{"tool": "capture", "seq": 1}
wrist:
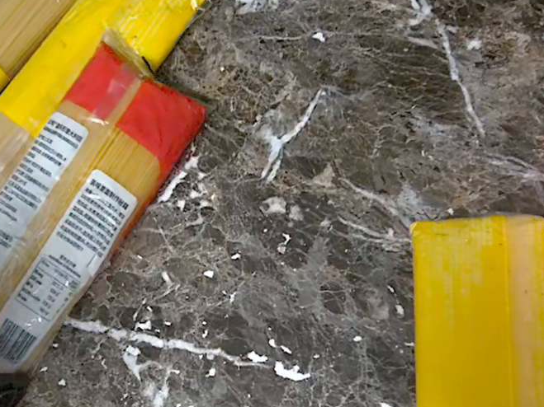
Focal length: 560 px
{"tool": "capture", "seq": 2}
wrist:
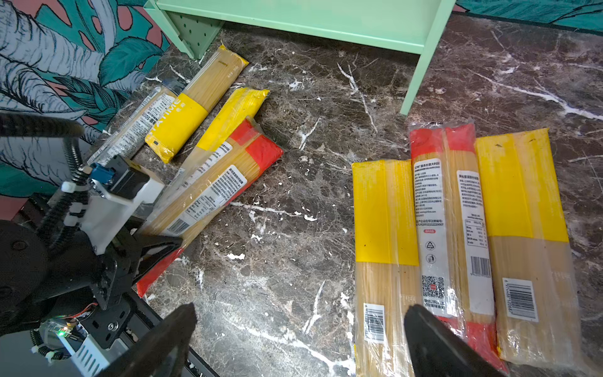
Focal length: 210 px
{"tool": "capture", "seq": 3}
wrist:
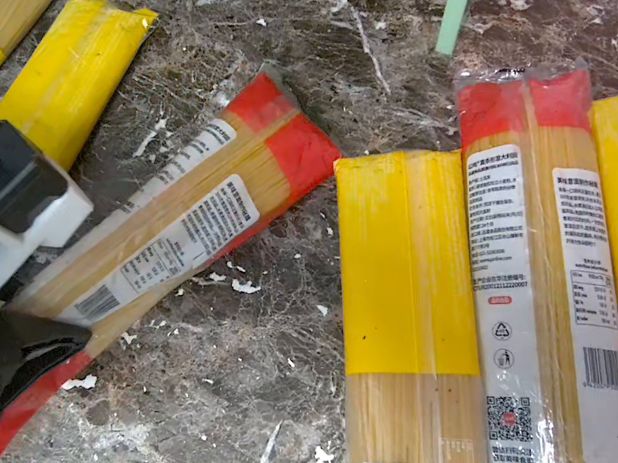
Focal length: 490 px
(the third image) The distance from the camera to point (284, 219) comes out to 36.7 cm.
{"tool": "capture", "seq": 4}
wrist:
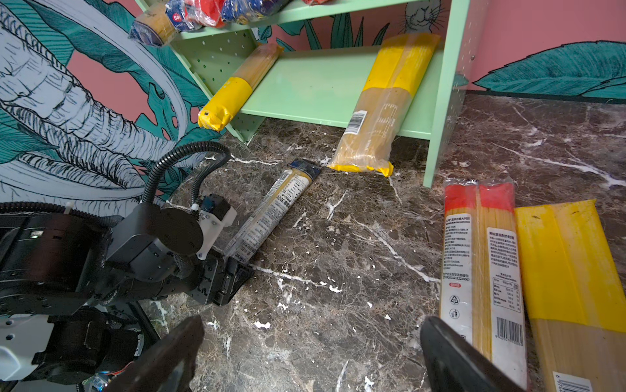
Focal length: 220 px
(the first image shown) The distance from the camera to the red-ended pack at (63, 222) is 34.2 cm.
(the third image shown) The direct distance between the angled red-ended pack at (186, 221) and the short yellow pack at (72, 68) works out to 18.9 cm.
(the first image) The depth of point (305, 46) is 41.3 cm.
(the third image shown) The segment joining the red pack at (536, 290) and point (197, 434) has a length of 22.8 cm.
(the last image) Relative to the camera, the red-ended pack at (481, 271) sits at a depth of 27.3 cm.
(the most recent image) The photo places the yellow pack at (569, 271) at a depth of 24.9 cm.
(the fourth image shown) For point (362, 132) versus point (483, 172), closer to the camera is point (362, 132).
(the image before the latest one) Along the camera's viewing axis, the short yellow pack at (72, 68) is 39.9 cm out.
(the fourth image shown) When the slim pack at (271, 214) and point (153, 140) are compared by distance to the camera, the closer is the slim pack at (271, 214).
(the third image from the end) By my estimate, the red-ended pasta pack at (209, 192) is 31.3 cm from the camera.
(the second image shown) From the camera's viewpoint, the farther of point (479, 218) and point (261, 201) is point (261, 201).
